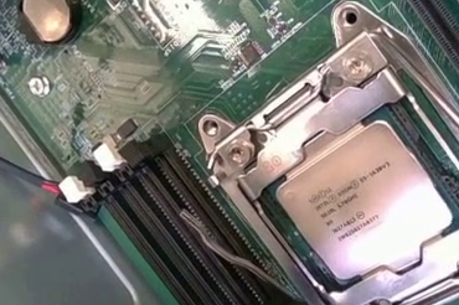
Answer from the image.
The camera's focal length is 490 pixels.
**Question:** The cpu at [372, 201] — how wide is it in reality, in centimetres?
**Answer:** 4 centimetres

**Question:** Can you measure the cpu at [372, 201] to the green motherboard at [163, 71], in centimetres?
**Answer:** 8 centimetres

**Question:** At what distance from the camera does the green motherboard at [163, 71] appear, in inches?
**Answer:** 7 inches

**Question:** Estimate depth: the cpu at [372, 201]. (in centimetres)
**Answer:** 15 centimetres

